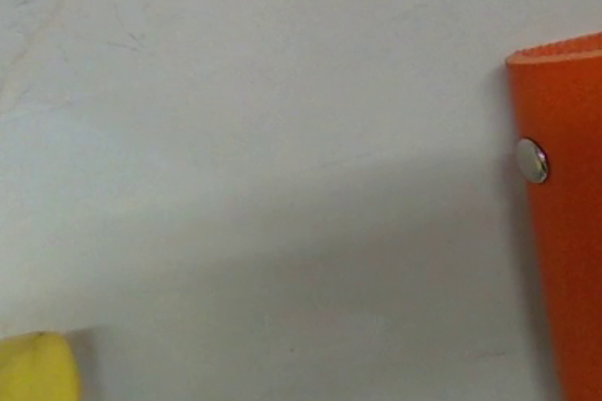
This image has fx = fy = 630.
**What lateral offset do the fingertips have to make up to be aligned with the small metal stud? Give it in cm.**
right 2.0

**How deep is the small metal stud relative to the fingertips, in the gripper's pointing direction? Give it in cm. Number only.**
0.7

